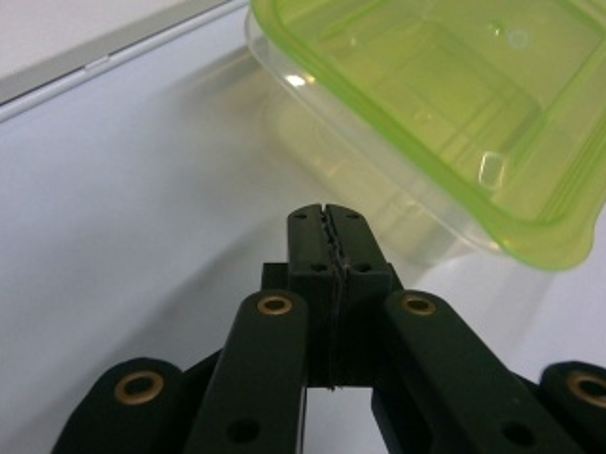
Point (324, 246) is how far from the camera in centimeters? Round it. Answer: Around 9 cm.
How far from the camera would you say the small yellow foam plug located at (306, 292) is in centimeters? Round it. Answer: There isn't a small yellow foam plug in this view.
From the camera's point of view, is point (591, 125) or point (591, 226) farther away? Answer: Point (591, 125), I'd say.
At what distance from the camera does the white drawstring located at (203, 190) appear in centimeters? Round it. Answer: I don't see a white drawstring.
What's the distance from my viewpoint to the container located at (459, 104) in centimeters? Round it. Answer: It's roughly 18 cm from the lens.
